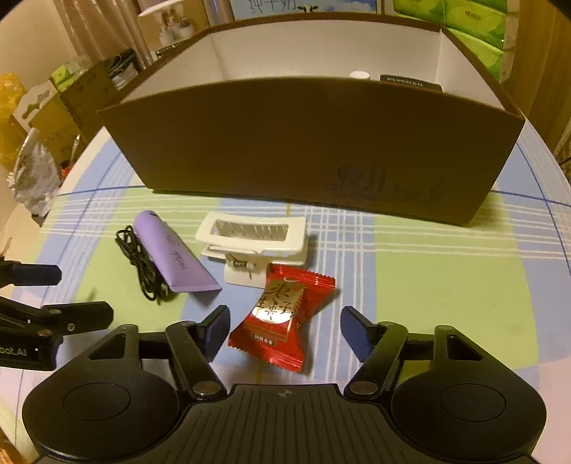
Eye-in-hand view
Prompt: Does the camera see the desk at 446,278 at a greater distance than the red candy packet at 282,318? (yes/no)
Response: yes

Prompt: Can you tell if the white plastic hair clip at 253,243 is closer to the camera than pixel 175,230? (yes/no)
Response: yes

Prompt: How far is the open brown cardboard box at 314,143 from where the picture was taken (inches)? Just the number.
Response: 6.8

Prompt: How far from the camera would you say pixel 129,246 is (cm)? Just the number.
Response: 22.3

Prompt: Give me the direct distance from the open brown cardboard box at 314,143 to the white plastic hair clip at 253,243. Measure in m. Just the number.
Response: 0.082

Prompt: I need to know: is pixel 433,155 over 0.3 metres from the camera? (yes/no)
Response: no

